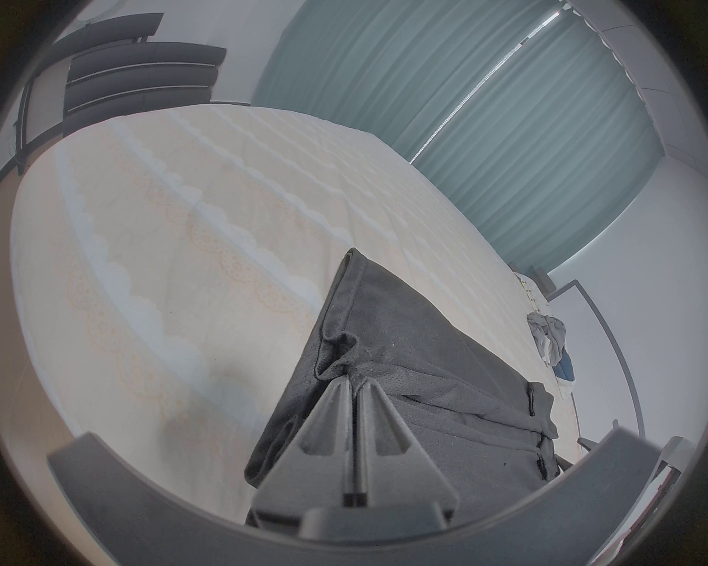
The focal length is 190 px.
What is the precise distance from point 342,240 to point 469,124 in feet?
5.326

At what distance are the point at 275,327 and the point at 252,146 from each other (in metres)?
0.234

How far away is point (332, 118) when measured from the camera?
126.5cm

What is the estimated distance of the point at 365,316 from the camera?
0.443ft

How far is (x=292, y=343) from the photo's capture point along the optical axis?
10.0 cm

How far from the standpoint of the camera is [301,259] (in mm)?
137

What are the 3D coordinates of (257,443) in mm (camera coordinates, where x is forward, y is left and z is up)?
(63, 42, -71)

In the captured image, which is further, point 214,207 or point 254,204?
point 254,204

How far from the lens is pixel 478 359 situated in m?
0.183

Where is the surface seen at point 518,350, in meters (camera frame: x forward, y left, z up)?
(0.342, -0.385, -0.156)

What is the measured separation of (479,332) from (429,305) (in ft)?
0.527

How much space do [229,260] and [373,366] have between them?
0.109 meters

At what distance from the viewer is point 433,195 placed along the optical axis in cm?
74.8

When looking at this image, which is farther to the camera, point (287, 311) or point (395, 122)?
point (395, 122)

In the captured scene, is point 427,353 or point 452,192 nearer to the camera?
point 427,353

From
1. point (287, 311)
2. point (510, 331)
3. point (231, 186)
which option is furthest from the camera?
point (510, 331)

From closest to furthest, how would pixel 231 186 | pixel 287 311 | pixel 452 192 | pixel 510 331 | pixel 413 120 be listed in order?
pixel 287 311
pixel 231 186
pixel 510 331
pixel 413 120
pixel 452 192

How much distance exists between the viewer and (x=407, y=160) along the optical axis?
1.318m

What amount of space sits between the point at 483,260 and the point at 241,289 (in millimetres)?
738

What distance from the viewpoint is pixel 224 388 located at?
6.9cm

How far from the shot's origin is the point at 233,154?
6.40 inches

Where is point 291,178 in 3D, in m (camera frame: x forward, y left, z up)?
(0.193, 0.069, 0.119)

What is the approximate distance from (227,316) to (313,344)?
50 mm
